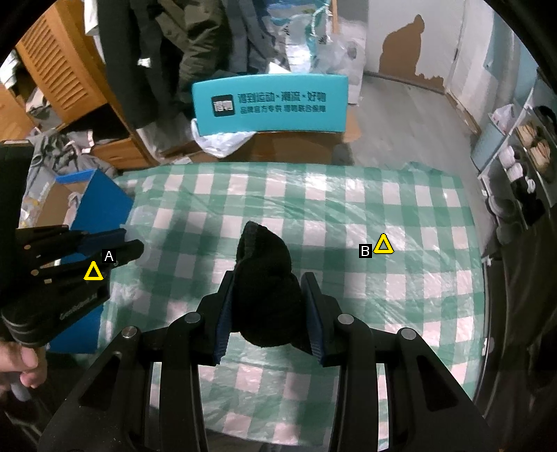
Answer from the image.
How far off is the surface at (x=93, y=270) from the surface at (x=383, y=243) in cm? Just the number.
33

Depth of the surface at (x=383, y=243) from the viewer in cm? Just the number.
27

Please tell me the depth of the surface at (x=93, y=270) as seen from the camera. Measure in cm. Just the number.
11

